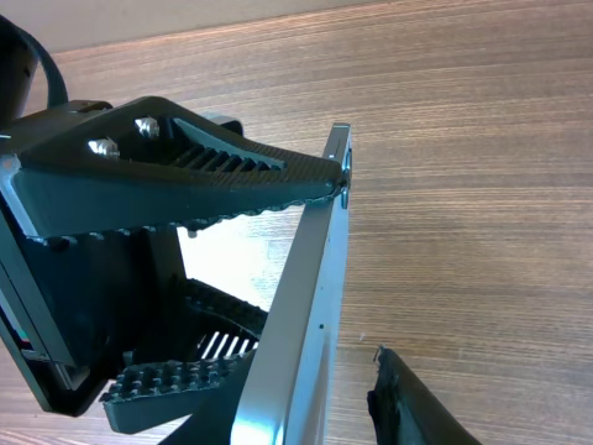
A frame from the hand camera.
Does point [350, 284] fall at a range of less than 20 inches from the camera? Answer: yes
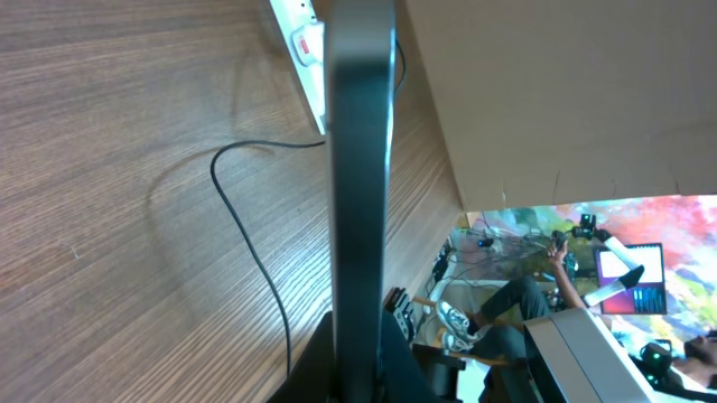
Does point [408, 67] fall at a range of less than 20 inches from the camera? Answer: no
